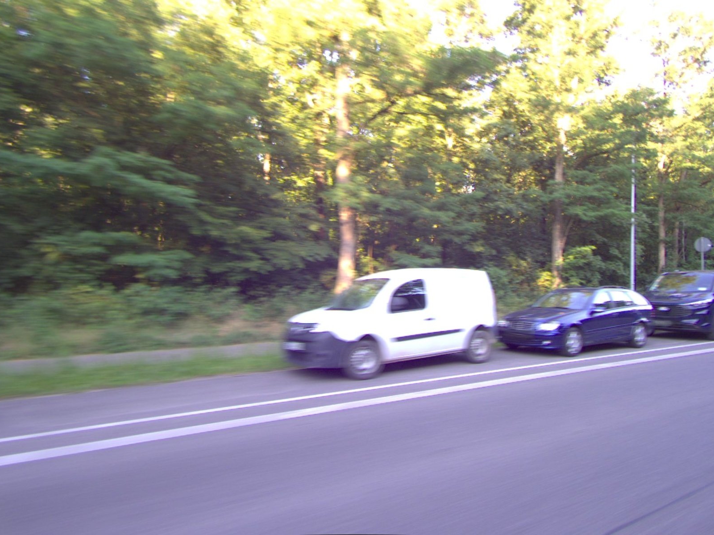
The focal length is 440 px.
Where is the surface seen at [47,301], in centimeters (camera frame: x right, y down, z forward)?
(-708, 75, 1006)

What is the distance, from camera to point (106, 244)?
12.6 meters

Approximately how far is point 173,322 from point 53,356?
9.89 ft

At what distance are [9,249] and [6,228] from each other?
670 millimetres

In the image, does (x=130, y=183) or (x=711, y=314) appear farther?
(x=711, y=314)

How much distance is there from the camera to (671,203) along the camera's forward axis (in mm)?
29358

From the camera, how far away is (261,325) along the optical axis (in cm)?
1261

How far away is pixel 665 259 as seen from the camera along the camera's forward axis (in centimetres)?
2670

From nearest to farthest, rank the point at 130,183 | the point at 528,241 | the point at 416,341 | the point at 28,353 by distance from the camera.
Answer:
the point at 416,341
the point at 28,353
the point at 130,183
the point at 528,241

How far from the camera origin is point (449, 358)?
8.94m

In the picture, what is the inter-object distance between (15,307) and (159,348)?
391 cm

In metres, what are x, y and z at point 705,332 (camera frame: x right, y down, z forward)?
(9.68, 1.73, 12.17)

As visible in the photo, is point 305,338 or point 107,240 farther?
point 107,240

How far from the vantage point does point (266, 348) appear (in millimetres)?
9024

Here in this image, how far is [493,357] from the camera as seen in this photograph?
8.99m

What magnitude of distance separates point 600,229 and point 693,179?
10.3 m

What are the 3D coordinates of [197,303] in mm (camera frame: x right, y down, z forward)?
(-4390, 966, 12099)

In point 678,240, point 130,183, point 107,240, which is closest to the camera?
point 130,183

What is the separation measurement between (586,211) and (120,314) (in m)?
19.1

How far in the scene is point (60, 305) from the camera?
10.5m

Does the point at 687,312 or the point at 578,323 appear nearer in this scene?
the point at 578,323

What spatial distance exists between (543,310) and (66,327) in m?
10.9

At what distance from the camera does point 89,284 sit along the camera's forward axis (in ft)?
39.1
